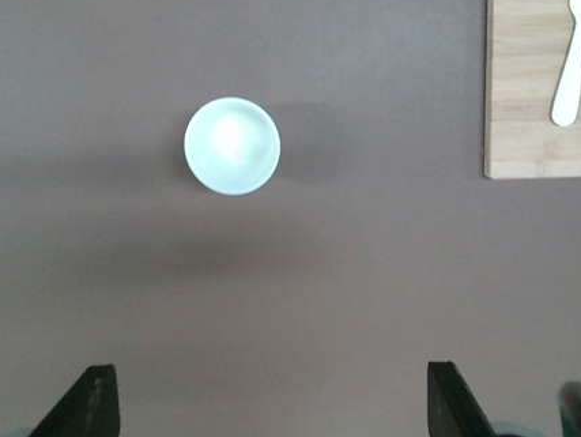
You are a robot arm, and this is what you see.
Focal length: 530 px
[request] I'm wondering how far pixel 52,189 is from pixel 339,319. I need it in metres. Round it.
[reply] Around 0.31m.
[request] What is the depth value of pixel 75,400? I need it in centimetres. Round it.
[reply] 13cm from the camera.
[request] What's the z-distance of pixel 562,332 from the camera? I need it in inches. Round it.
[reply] That's 21in.
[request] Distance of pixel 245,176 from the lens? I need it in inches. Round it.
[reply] Its depth is about 17in.
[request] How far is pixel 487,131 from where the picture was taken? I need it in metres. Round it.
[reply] That's 0.48m.
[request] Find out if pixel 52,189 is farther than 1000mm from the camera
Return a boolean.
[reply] false
